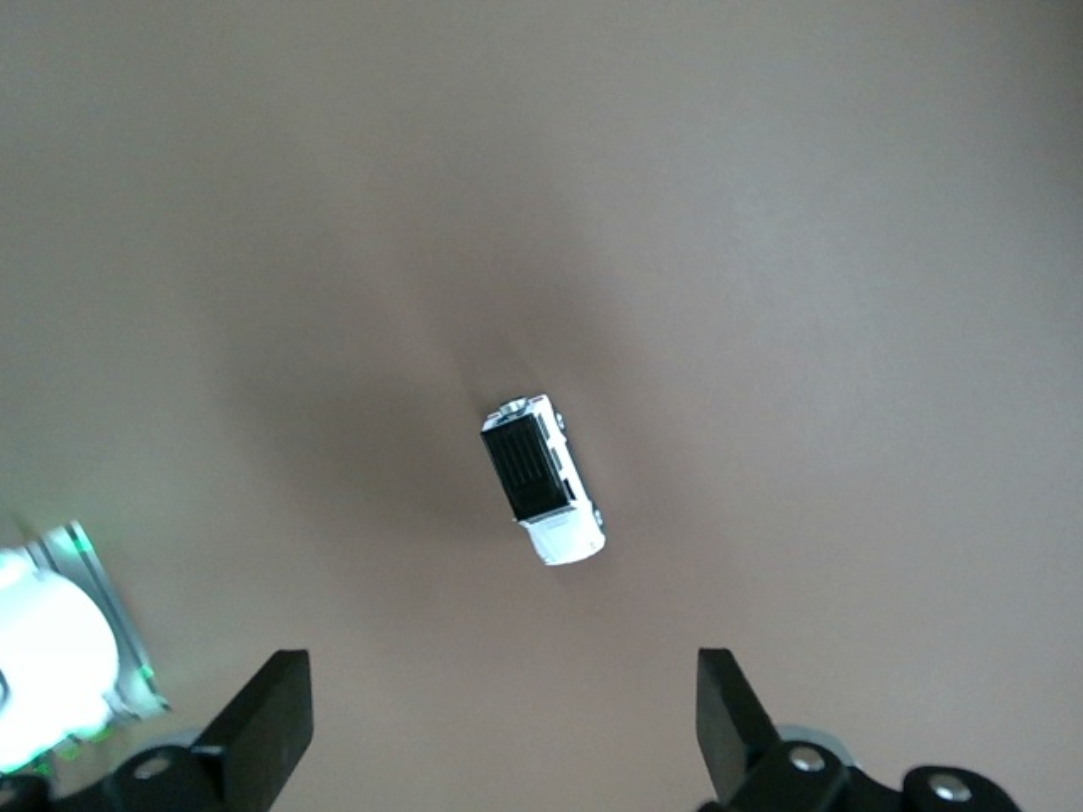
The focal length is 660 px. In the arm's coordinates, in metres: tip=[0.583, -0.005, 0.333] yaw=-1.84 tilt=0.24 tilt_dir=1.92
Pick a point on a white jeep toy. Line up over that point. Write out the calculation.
White jeep toy: pixel (525, 438)
Going straight down, the gripper lands at: (621, 396)
Error right in the image: about -0.056 m
Error up in the image: about -0.014 m
Image right, in the arm's axes = (cos(yaw), sin(yaw)) = (cos(-1.84), sin(-1.84)) = (-0.266, -0.964)
Image up, in the arm's axes = (-sin(yaw), cos(yaw)) = (0.964, -0.266)
Move = error right * image right + error up * image up = -0.056 * (-0.266, -0.964) + (-0.014) * (0.964, -0.266) = (0.001, 0.058) m
New position = tip + move = (0.583, -0.005) + (0.001, 0.058) = (0.584, 0.053) m
Distance to move = sqrt(0.001^2 + 0.058^2) = 0.058 m
Lined up before moving (within 0.02 m)? 0.058 >= 0.02, so no
